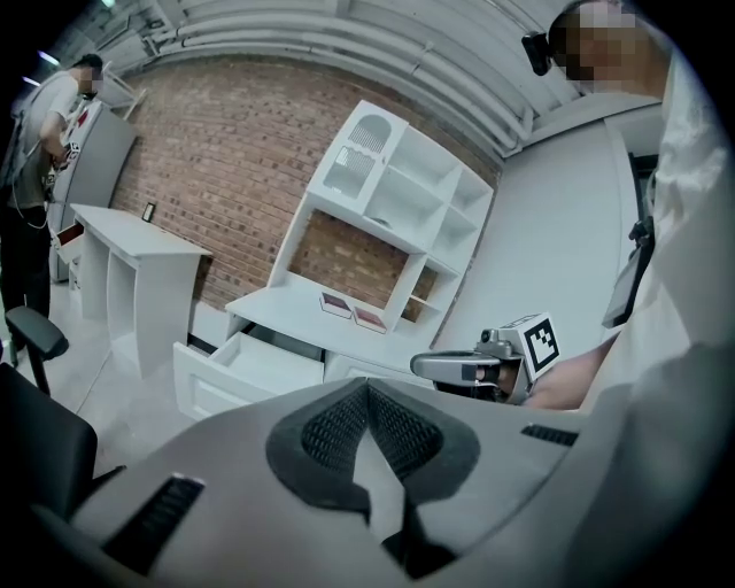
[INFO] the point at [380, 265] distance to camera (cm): 120.2
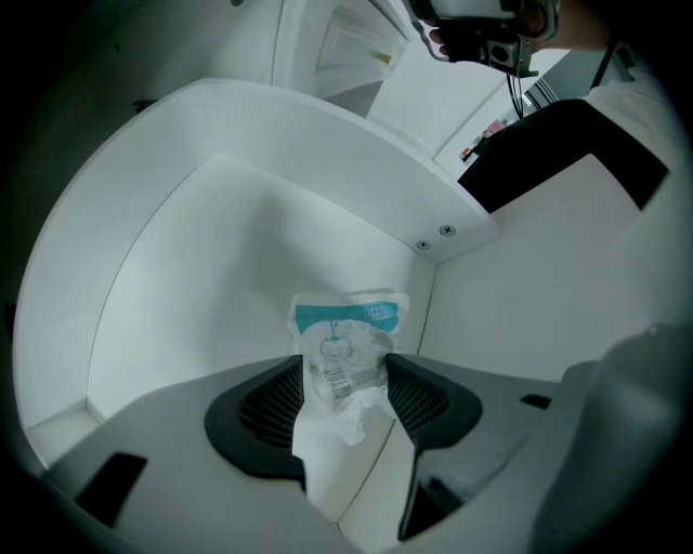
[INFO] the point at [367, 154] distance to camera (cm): 10.6
